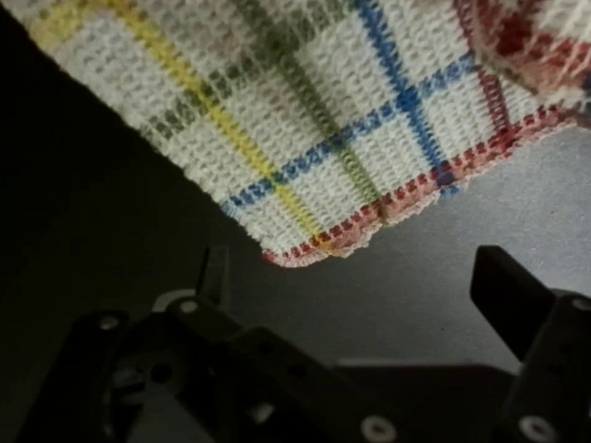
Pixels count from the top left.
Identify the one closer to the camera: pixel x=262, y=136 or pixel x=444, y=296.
pixel x=262, y=136
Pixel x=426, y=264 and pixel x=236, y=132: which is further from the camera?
pixel x=426, y=264
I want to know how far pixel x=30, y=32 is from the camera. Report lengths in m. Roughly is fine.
0.12
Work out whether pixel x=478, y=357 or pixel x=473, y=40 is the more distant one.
pixel x=478, y=357
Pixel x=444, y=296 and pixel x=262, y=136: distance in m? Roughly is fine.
0.15
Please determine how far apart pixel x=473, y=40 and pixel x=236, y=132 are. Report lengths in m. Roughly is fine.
0.08
